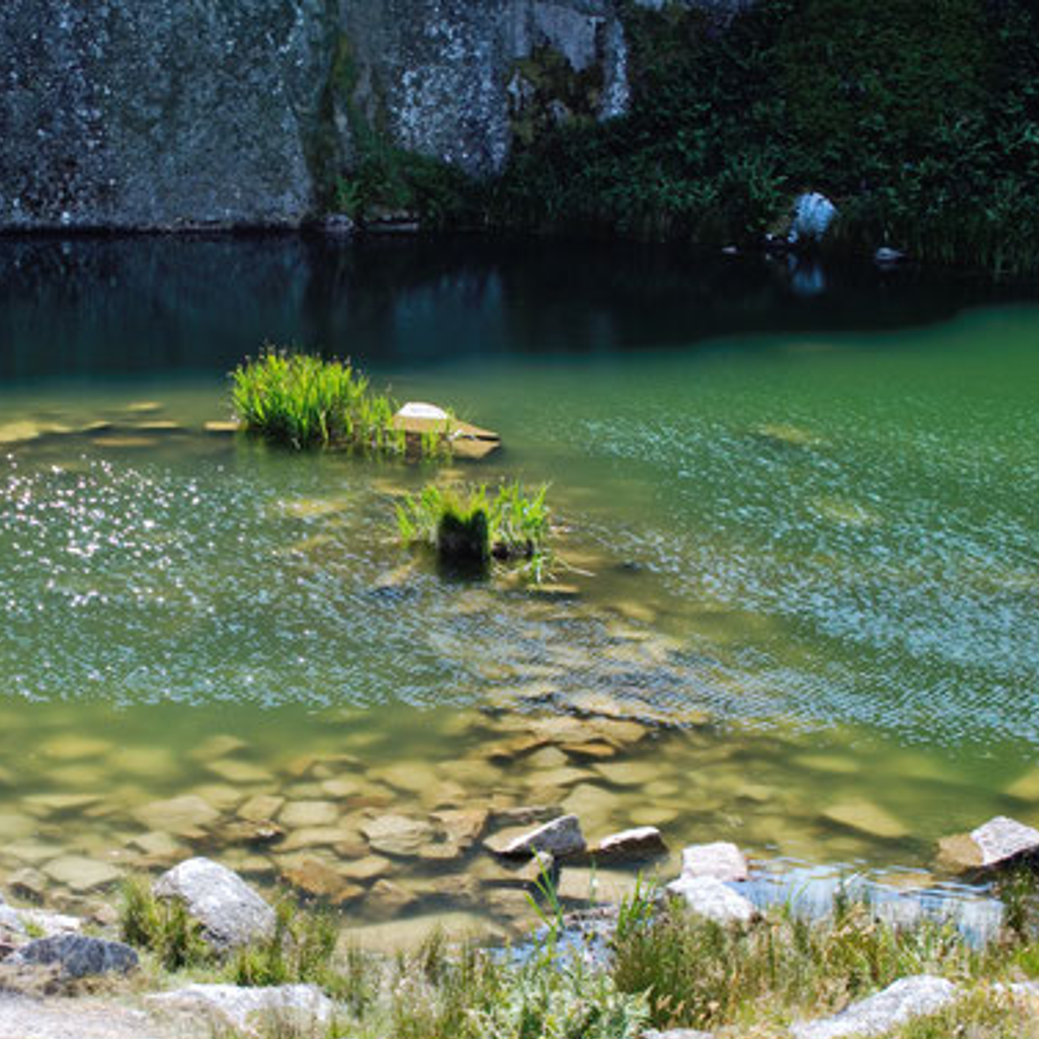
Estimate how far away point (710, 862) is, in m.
7.355
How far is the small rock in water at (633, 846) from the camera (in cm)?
757.0
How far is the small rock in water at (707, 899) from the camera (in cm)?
680.9
